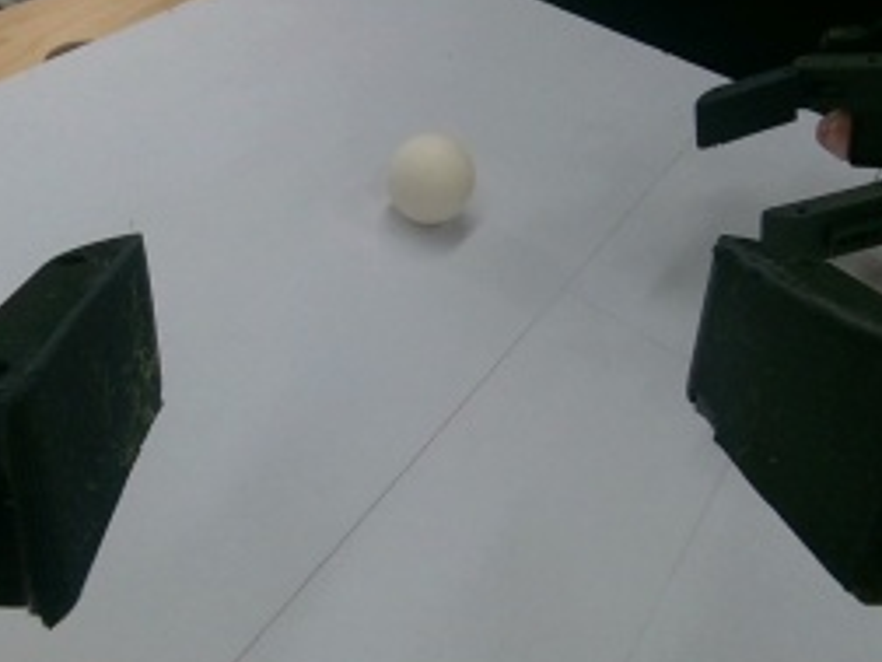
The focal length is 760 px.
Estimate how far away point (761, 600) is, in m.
0.249
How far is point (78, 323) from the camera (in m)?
0.084
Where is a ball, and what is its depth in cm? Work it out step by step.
Location: (432, 169)
Edge pixels: (432, 134), (432, 222)
Apparent size = 222 − 134 = 88 px
True size ≈ 3.8 cm
Depth = focal length × true size / apparent size = 760 × 3.8 / 88 = 32.8 cm
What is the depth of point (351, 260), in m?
0.334
